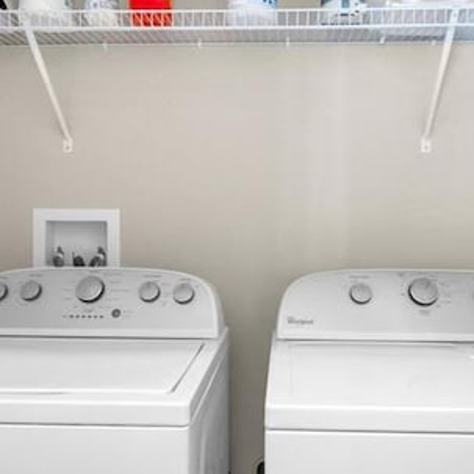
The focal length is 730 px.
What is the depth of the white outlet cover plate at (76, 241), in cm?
212.3
